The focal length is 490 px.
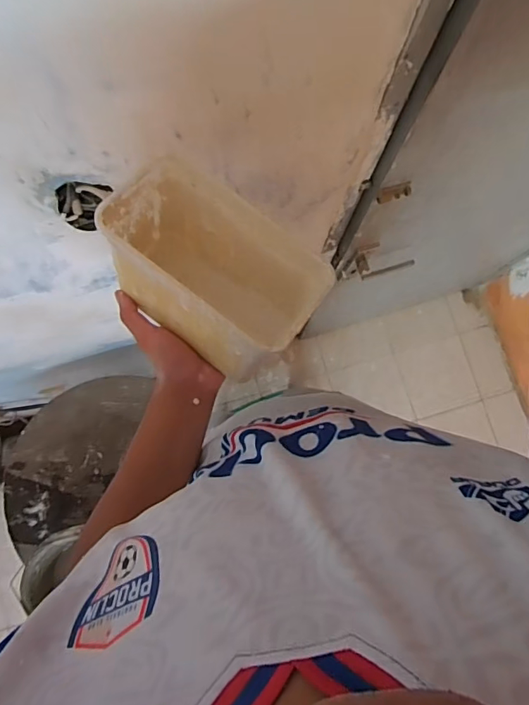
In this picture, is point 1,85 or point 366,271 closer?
point 1,85

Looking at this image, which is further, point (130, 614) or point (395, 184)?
point (395, 184)

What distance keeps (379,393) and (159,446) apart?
1.751m

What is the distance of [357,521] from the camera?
266 mm

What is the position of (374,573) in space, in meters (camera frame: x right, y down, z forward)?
(0.052, 0.106, 0.232)

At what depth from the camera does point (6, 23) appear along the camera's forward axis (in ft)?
1.066

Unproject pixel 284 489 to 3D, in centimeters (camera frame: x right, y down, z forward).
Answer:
(1.3, 8.9, 31.7)

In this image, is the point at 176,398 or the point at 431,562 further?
the point at 176,398

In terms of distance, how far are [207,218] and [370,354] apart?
5.735ft

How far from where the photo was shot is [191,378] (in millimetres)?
504

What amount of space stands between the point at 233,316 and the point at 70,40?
286 mm

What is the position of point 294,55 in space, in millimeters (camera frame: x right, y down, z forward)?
(27, -263, 430)

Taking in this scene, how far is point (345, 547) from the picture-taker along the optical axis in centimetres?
24.8

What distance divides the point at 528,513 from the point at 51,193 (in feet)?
1.725

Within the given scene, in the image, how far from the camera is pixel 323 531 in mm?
262

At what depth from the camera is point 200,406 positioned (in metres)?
0.512

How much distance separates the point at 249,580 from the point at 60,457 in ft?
4.016

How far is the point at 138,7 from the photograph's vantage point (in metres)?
0.344

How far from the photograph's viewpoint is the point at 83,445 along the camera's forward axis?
134.5cm

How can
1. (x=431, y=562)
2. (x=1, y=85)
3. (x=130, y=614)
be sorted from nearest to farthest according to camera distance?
(x=431, y=562) → (x=130, y=614) → (x=1, y=85)

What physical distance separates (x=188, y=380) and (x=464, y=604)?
1.125 ft

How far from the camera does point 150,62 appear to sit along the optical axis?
39.3 centimetres

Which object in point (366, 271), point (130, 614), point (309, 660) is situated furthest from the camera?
point (366, 271)
